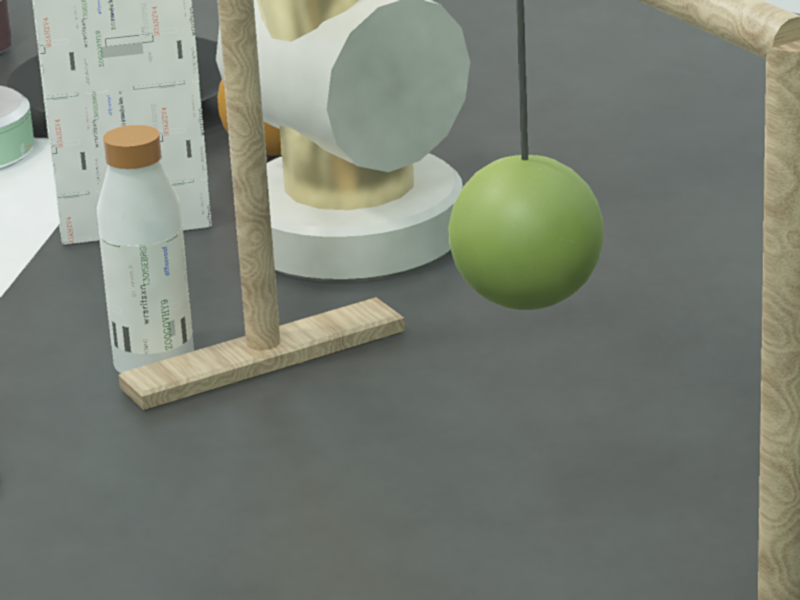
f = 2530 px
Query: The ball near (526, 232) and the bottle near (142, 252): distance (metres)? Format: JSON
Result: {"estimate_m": 0.34}
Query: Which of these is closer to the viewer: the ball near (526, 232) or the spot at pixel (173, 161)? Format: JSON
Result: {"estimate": "ball near (526, 232)"}
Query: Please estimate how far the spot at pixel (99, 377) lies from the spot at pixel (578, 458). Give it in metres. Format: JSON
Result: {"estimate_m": 0.28}
